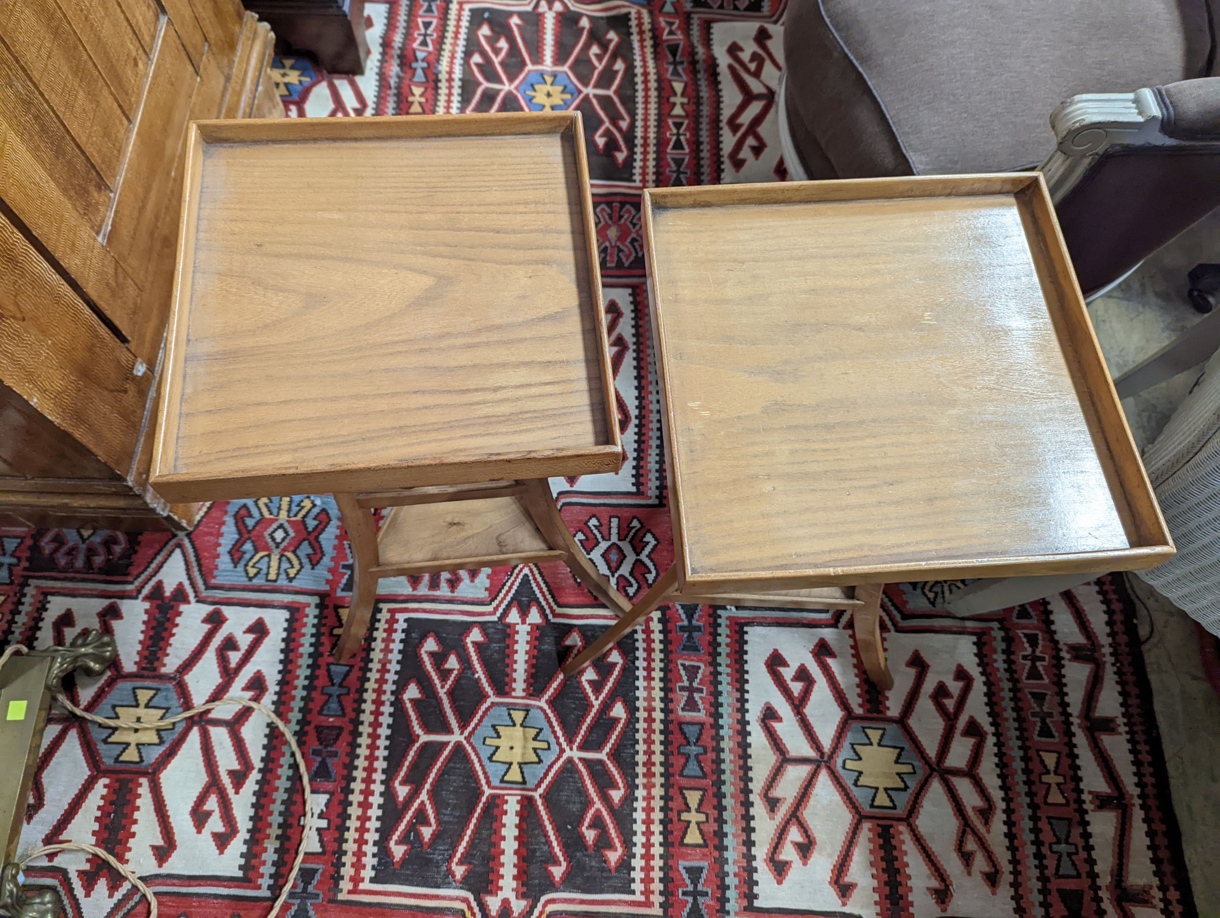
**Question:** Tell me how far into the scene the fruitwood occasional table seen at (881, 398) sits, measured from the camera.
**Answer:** 0.833 metres, roughly.

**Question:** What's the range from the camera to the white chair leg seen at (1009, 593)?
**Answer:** Around 1.159 metres.

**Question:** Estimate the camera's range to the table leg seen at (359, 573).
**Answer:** Maybe 1.086 metres.

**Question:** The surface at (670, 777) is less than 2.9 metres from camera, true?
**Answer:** Yep.

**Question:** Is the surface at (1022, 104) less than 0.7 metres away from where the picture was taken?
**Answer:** Nope.

